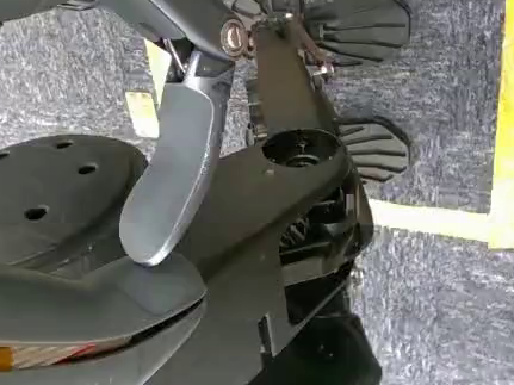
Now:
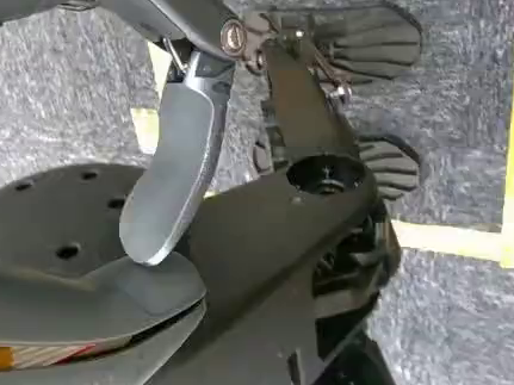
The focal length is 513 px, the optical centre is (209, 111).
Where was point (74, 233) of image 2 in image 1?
[45, 197]
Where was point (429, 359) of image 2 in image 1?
[419, 338]
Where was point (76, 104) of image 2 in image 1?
[72, 88]
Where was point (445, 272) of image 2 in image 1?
[434, 253]
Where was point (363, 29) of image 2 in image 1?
[352, 11]
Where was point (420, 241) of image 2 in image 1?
[410, 222]
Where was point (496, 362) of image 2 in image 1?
[484, 341]
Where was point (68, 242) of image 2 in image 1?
[37, 205]
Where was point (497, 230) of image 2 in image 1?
[486, 211]
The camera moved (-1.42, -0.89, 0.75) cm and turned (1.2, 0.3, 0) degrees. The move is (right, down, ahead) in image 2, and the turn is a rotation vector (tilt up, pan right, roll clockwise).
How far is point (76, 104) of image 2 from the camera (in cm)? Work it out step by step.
Same point in image 1: (72, 88)
Lens distortion: small
With the camera's turn undone = (72, 88) rotated by (-1.2, -0.3, 0) degrees = (69, 99)
Shift in x = 69 - 76 = -7 px, too small to triangulate
Estimated depth: about 91.2 cm
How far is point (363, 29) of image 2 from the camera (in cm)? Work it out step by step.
Same point in image 1: (352, 11)
Lens distortion: small
With the camera's turn undone = (352, 11) rotated by (-1.2, -0.3, 0) degrees = (349, 22)
Shift in x = 349 - 363 = -14 px
Pixels from centre = 349 - 209 = 140 px
Depth = (focal length * move right - pixels from centre * move ahead) / shift = (513 * (-1.42) - 140 * 0.75) / (-14) = (-728.46 - 105) / (-14) = -833.46 / (-14) = 59.5 cm
